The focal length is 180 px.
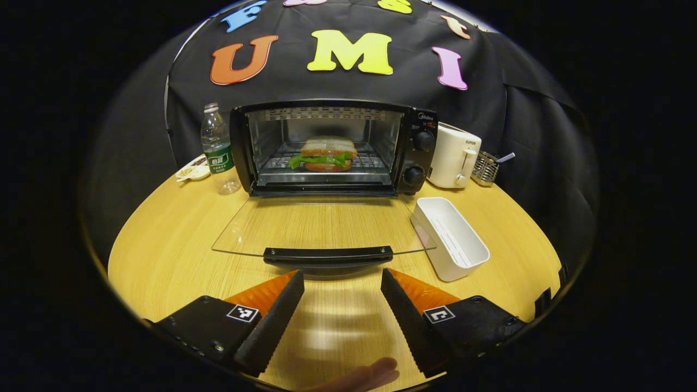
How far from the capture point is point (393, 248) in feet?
0.802

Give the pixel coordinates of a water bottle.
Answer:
[216,148]

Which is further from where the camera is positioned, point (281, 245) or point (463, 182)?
point (463, 182)

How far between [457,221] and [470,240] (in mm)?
44

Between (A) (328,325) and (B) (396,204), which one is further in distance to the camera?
(B) (396,204)

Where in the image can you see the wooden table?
(163, 244)

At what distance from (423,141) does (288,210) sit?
0.275m

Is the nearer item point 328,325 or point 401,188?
point 328,325

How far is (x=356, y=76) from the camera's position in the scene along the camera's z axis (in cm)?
51.9

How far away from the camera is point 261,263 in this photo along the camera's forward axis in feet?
0.695

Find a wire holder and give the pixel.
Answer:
[487,167]

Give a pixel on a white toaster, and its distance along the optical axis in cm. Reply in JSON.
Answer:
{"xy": [456, 155], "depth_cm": 32.7}

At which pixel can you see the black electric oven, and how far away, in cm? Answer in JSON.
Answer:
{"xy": [420, 117], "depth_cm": 23.6}

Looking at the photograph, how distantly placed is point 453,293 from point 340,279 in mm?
162

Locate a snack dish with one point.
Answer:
[191,171]

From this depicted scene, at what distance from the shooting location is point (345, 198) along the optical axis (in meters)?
0.347

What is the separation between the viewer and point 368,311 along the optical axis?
0.532 ft

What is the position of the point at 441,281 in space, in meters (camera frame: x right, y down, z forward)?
(0.133, 0.130, 0.192)

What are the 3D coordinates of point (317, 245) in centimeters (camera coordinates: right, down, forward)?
(-4.3, 7.7, 24.7)

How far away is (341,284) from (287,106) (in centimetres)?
29.1

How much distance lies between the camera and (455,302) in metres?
0.067

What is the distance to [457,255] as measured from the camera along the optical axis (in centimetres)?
21.9

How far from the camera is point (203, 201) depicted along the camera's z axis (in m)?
0.309
